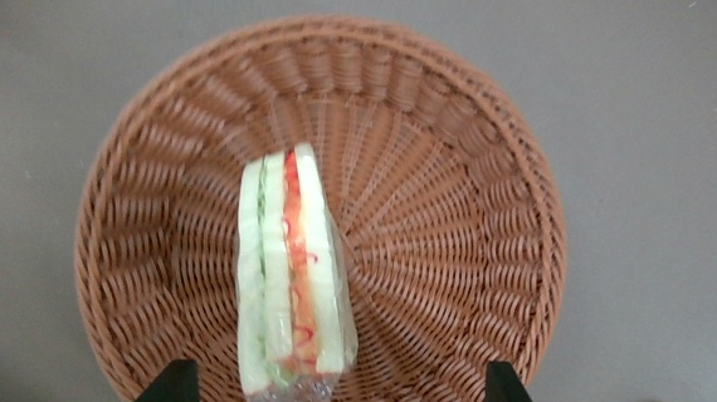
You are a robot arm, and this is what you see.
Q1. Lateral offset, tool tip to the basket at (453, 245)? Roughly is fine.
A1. It's 6 cm to the right.

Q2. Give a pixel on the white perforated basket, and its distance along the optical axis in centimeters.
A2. I can't see the white perforated basket here.

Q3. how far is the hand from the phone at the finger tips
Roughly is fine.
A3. This image doesn't seem to have a phone in it.

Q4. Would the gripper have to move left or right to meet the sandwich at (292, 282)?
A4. Looks like left.

